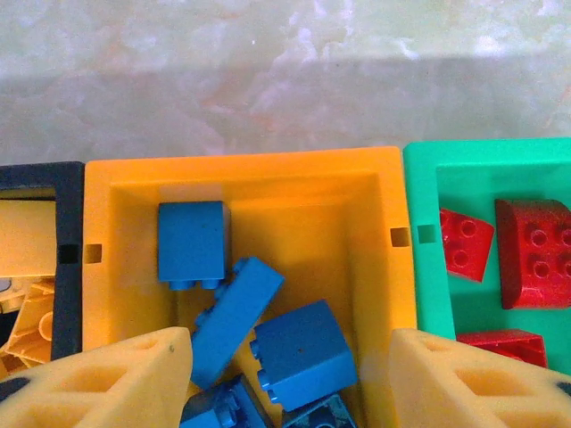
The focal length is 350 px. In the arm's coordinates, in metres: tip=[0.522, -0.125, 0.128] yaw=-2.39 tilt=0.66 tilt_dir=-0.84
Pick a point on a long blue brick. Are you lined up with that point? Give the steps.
Long blue brick: pixel (234, 314)
Spot straight below the gripper: (287, 293)
Error right in the picture ~ -0.026 m
Error up in the picture ~ -0.007 m
Picture right, in the arm's axes = (cos(yaw), sin(yaw)) = (cos(-2.39), sin(-2.39)) = (-0.731, -0.683)
Picture up, in the arm's axes = (-sin(yaw), cos(yaw)) = (0.683, -0.731)
Move = error right * picture right + error up * picture up = -0.026 * (-0.731, -0.683) + (-0.007) * (0.683, -0.731) = (0.014, 0.023) m
New position = tip + move = (0.522, -0.125) + (0.014, 0.023) = (0.536, -0.102) m
Length of the move = sqrt(0.014**2 + 0.023**2) = 0.027 m
Lined up (within 0.02 m)? 0.027 >= 0.02, so no
